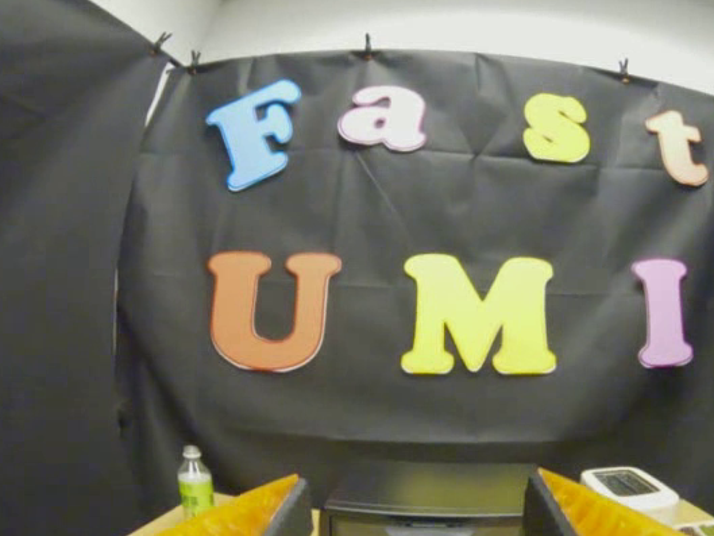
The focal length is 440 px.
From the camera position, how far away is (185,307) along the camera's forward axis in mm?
970

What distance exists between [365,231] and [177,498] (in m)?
0.894

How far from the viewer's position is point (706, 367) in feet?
2.686

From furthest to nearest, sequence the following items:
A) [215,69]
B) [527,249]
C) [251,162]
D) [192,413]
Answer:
1. [215,69]
2. [251,162]
3. [527,249]
4. [192,413]

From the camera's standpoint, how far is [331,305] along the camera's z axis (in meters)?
0.970

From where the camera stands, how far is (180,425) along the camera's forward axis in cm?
90.6

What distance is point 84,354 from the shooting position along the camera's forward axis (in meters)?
0.833

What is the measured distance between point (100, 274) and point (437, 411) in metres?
0.870

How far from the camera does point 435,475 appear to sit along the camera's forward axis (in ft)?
2.013

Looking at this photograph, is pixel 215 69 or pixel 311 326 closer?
pixel 311 326

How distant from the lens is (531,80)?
1121 millimetres

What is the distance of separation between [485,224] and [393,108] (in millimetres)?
452

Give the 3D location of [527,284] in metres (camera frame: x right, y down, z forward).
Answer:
(0.394, 0.039, 0.957)

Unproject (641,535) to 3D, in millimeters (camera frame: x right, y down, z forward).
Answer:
(70, 78, 72)

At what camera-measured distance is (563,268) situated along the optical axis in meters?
0.962

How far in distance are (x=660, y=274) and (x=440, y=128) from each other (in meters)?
0.718

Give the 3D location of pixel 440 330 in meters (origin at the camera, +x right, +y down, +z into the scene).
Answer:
(0.184, 0.157, 0.939)

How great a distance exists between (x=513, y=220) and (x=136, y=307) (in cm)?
95.0

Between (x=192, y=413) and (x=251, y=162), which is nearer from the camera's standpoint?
(x=192, y=413)

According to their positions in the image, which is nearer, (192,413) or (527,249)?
(192,413)

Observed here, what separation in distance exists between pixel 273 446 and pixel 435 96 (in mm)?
1108

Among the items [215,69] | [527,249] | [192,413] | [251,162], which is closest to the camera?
[192,413]

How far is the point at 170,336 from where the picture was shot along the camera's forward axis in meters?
0.945
